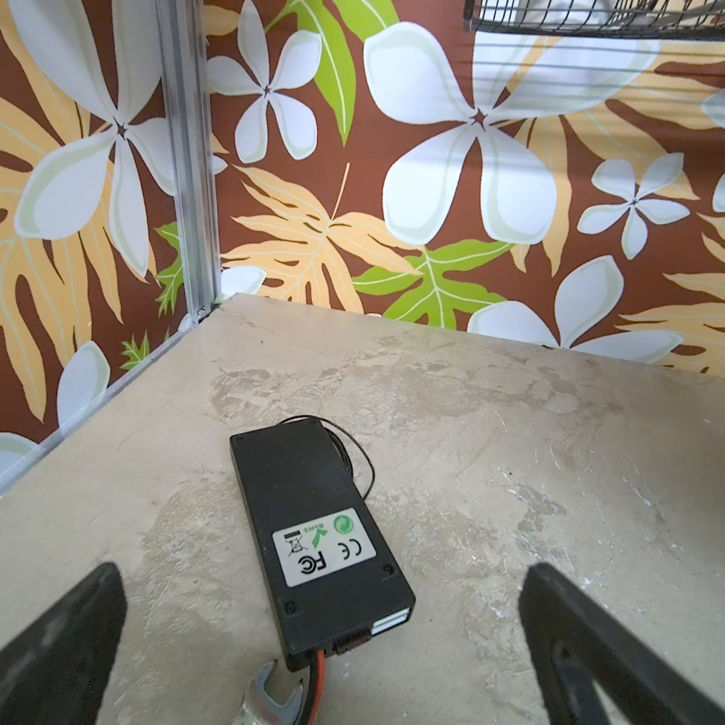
Query: Width of the black box please. Use centimetres. Answer in JSON.
Result: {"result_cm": 6.7}
Query: How long is the black box in reality? Use centimetres. Answer in JSON.
Result: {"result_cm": 13.9}
Query: Depth estimate for the black box, please. Use centimetres. Answer in JSON.
Result: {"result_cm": 20.4}
